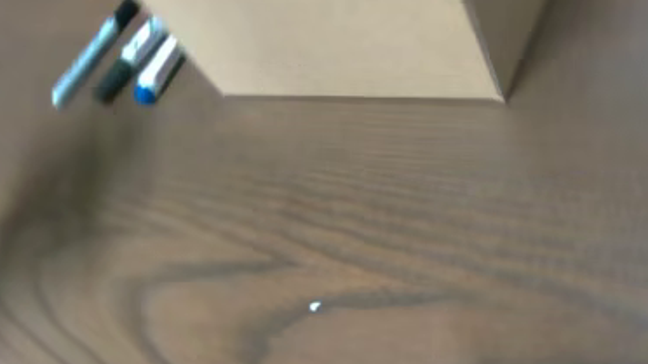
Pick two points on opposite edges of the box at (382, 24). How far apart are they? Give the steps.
Real size ≈ 18.9 cm
Edges: (168, 24), (533, 24)
Size in pixels = 533 - 168 = 365 px
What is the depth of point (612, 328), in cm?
19.2
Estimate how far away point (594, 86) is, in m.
0.243
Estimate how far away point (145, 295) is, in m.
0.308
